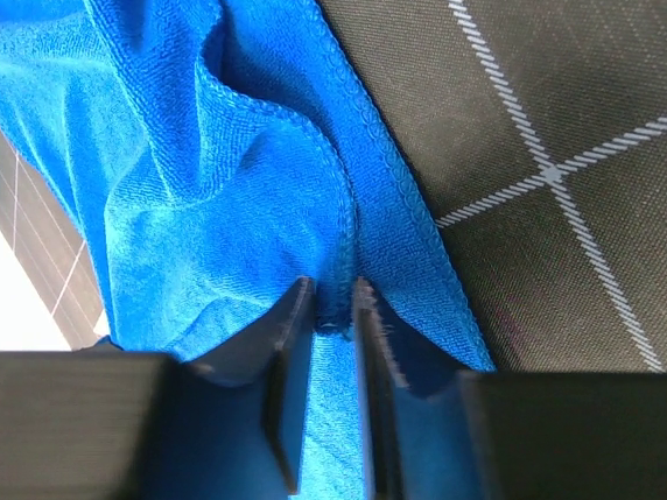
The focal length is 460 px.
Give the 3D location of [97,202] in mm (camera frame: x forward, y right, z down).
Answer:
(280, -145, -29)

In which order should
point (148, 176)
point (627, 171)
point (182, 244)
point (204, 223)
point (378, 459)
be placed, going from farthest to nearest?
point (182, 244) > point (204, 223) > point (148, 176) > point (627, 171) > point (378, 459)

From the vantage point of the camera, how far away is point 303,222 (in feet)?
0.51

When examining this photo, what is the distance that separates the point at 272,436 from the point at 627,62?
89mm

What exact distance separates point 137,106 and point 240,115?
0.126 ft

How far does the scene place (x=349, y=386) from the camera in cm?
19.1

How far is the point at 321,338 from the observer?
18.5 centimetres

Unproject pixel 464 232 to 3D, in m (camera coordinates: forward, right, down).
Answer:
(0.123, 0.035, -0.005)

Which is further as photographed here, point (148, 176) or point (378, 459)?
point (148, 176)

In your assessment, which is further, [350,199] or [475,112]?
[350,199]

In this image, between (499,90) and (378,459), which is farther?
(499,90)

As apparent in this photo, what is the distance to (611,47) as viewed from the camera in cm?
8.3

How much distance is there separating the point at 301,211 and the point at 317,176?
1.7cm

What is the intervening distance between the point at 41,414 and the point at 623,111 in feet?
0.33

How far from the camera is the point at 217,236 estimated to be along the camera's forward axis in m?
0.20

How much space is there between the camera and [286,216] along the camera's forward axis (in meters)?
0.16

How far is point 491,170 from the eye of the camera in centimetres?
11.0

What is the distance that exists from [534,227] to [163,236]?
0.18 m

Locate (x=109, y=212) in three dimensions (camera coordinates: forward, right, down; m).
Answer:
(0.210, -0.103, -0.017)

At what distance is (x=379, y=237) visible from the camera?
13.8 cm

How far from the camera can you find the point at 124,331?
31.3 cm

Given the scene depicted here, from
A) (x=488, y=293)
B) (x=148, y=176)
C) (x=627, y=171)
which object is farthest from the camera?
(x=148, y=176)

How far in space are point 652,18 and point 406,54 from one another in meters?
0.05
